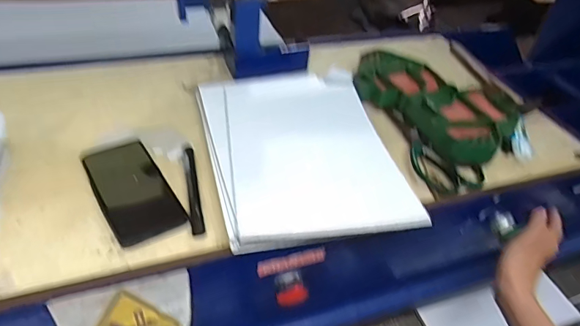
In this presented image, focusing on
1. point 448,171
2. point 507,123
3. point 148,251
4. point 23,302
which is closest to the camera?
point 23,302

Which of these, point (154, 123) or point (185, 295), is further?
point (154, 123)

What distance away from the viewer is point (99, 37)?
155.0 cm

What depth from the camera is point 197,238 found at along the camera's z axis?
454 mm

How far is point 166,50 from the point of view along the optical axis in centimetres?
152.1

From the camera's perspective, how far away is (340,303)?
0.598 m

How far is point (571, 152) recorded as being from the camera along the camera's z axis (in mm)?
623

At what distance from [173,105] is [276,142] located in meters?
0.182

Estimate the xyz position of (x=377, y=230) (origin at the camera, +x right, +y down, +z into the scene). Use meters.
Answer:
(0.090, 0.070, 0.436)

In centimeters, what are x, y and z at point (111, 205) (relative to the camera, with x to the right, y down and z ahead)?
(-19.8, 4.7, 47.0)

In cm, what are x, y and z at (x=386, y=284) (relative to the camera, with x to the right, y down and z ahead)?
(14.1, 17.8, 61.8)

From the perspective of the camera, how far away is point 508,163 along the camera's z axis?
0.591m

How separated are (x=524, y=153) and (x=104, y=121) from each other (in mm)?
593

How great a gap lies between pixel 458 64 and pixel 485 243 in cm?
37.6

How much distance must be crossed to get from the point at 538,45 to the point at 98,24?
1478mm

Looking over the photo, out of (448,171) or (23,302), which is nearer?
(23,302)

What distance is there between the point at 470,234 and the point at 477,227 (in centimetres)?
1.4

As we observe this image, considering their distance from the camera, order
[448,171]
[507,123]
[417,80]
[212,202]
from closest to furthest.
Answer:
[212,202] < [448,171] < [507,123] < [417,80]

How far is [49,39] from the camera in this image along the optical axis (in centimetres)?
151.4

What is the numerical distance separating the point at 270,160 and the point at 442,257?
0.294 metres

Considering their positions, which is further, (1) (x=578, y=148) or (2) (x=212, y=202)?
(1) (x=578, y=148)

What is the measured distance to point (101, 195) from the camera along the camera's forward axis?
478 mm

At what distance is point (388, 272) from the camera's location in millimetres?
607
